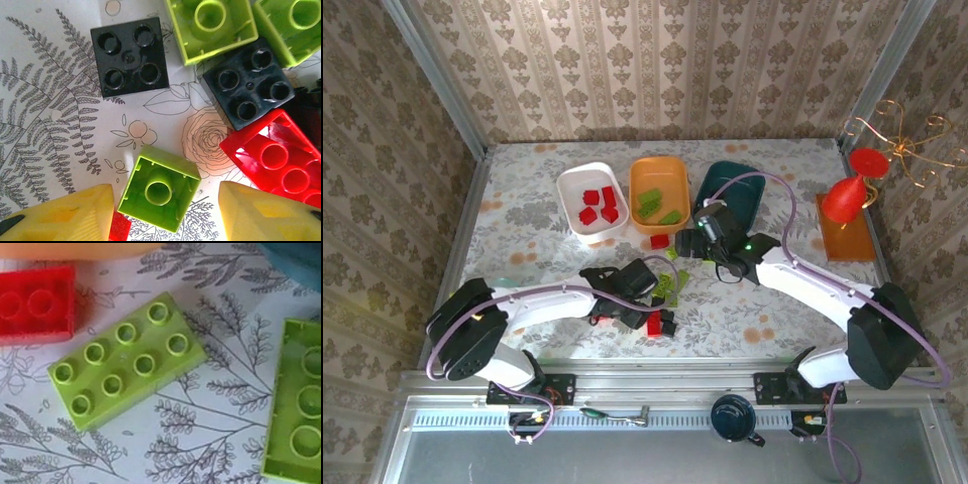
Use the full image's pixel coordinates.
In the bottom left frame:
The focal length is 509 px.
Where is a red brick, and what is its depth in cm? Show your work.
Position in the image: (26, 303)
Edge pixels: (23, 269), (27, 341)
Apparent span = sqrt((27 - 23)**2 + (341 - 269)**2) = 72 px
Physical span ~ 3.4 cm
Distance = focal length * physical span / apparent span = 509 * 3.4 / 72 = 24.0 cm
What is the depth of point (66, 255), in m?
0.230
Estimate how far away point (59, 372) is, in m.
0.221
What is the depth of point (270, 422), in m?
0.200
